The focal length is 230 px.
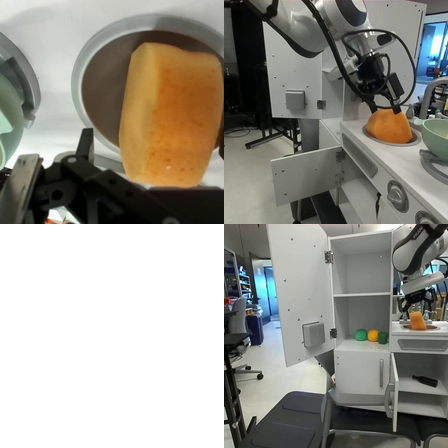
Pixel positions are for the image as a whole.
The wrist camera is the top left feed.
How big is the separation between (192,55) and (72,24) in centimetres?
10.1

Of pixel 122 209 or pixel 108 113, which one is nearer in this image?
pixel 122 209

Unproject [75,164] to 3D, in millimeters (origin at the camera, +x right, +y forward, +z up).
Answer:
(-17, 109, -25)

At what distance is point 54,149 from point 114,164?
0.083 metres

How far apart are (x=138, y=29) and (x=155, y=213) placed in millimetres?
140

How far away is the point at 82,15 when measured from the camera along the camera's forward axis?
0.187 m

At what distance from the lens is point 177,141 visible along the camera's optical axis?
14.2cm

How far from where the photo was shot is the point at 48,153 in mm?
316

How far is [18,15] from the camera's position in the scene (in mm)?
208

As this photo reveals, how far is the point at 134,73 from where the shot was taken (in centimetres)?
18.4

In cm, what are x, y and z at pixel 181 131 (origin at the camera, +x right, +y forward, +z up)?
(4.2, 14.1, -1.2)

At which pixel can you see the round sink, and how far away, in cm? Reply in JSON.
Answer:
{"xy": [76, 77], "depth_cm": 22.7}

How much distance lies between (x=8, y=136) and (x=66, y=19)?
112 millimetres

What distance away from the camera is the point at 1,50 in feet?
0.727

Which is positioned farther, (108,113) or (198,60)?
(108,113)

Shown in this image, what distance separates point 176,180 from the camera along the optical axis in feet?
0.504

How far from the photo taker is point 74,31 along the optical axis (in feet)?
0.653

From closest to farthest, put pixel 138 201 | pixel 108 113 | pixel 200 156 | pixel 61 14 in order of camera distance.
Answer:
pixel 138 201
pixel 200 156
pixel 61 14
pixel 108 113
